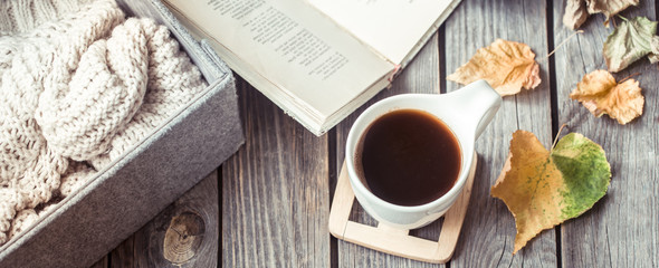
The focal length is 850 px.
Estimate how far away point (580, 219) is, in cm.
62.0
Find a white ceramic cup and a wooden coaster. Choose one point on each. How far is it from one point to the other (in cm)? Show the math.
White ceramic cup: pixel (456, 117), depth ≈ 55.6 cm
Wooden coaster: pixel (395, 235), depth ≈ 60.9 cm
Gap across the image ≈ 9.0 cm
Depth gap = 60.9 - 55.6 = 5.3 cm
Straight-line distance = √(gap across the image² + depth gap²) = √(9.0² + 5.3²) = 10.4 cm
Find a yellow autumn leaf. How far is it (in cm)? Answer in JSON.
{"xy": [551, 182], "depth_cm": 60.9}
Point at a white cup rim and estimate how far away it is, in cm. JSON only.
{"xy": [385, 203], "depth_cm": 53.8}
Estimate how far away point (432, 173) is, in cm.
57.1
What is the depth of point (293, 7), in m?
0.651
